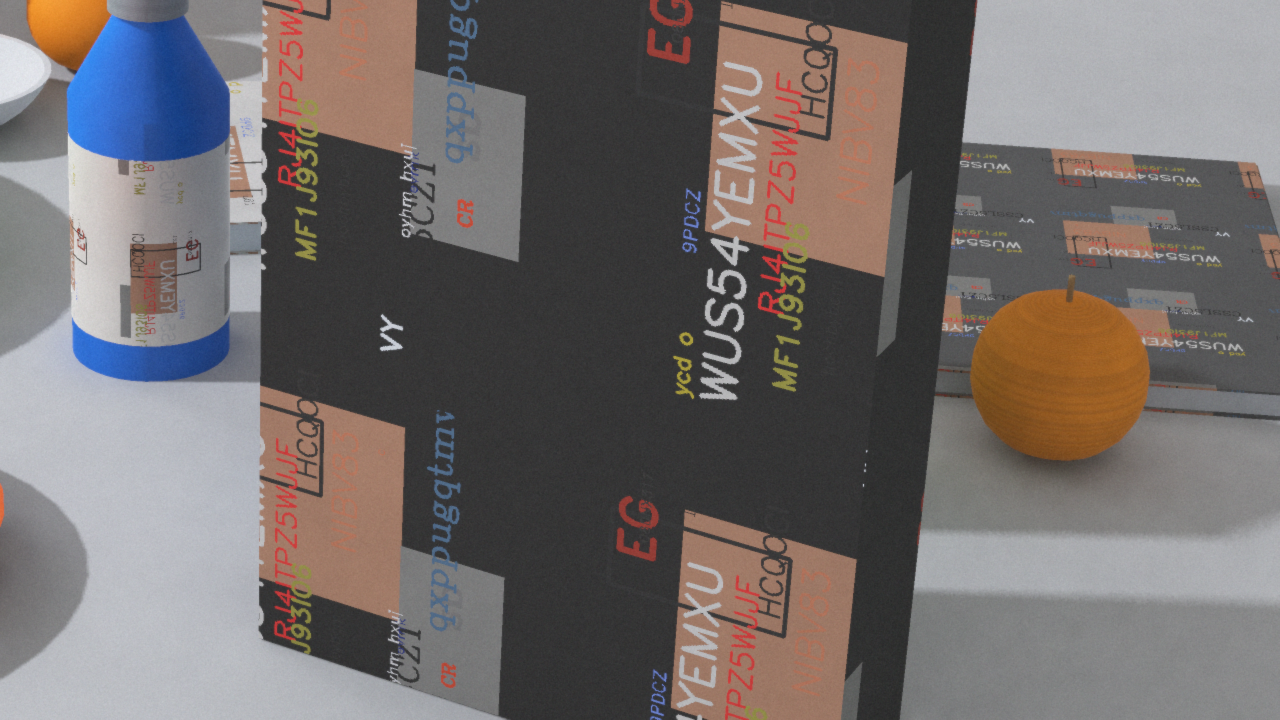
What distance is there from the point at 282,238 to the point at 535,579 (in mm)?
132

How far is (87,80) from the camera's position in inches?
48.36

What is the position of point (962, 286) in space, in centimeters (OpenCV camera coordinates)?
(13.1, -3.0, 135.6)

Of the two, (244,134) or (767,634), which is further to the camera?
(244,134)

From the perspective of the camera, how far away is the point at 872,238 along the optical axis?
0.941 m

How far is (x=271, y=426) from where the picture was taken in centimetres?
106.8

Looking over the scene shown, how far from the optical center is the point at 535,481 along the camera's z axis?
1.028 meters

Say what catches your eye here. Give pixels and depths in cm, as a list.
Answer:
- bottle (149, 198): 123.2 cm

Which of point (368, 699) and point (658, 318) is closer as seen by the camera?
point (658, 318)

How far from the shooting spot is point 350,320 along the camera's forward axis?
3.401 feet

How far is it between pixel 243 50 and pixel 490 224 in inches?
23.70

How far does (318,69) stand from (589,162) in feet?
0.304

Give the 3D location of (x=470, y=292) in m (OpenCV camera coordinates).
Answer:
(-0.051, -0.020, 1.012)

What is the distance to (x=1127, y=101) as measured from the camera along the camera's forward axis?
5.182 feet

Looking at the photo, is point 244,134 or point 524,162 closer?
point 524,162

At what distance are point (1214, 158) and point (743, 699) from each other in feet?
1.914

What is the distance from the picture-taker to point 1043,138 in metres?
1.533

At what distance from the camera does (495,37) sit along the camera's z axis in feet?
3.190
